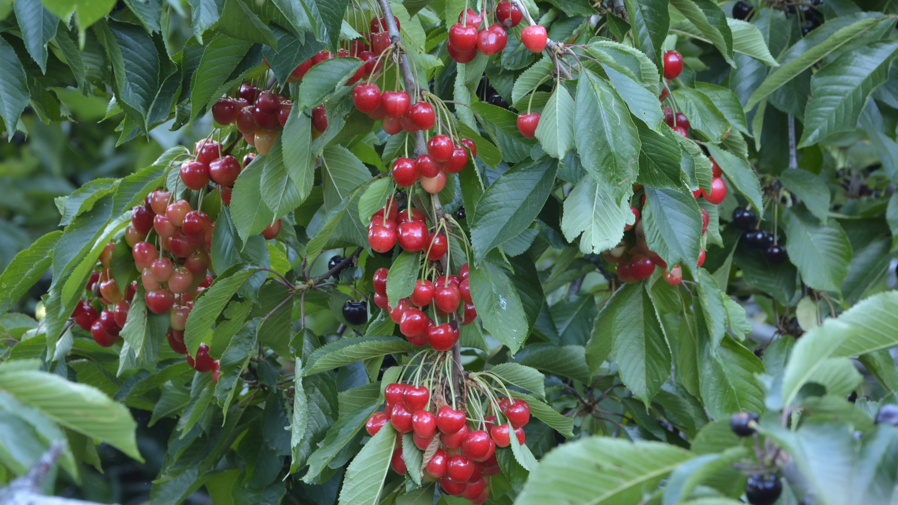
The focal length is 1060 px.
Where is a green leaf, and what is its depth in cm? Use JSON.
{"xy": [810, 57], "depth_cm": 97.0}
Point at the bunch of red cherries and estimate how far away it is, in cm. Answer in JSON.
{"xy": [454, 437], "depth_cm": 71.0}
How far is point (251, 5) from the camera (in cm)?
73.0
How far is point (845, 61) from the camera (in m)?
0.971
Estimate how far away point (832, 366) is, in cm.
56.0
